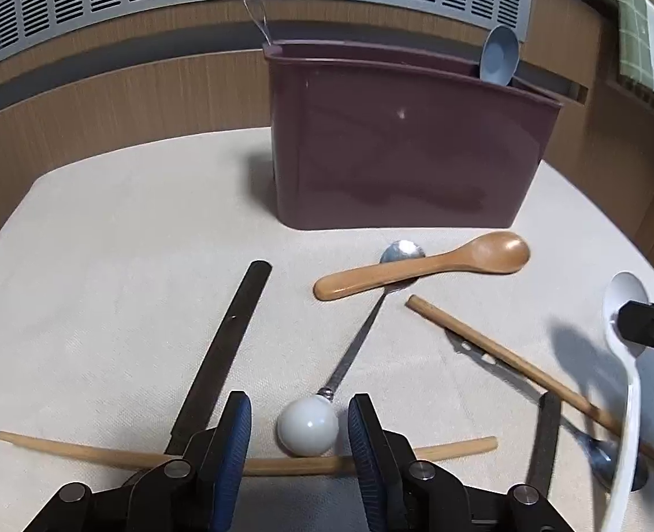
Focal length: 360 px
- For this image, determine the depth of pixel <316, 162>.
- Approx. 19 centimeters
- Now determine: pixel <286, 412> or pixel <118, 351>, which is farther from the camera?
- Pixel <118, 351>
- From the camera's point of view, is pixel <167, 417> or pixel <382, 219> farther away?
- Pixel <382, 219>
- Give the 3D distance separating pixel <286, 412> and pixel <465, 241>.
- Approx. 17 centimeters
- How far into the scene is pixel <506, 396>, counting from the camera?
- Approx. 14 centimeters
- How far is pixel <167, 417> away from pixel <316, 162>?
- Approx. 15 centimeters
- Can you measure pixel <118, 351> to pixel <382, 219>?
- Approx. 17 centimeters
- In this picture, how far from the camera is pixel <465, 241>?
- Approx. 22 centimeters
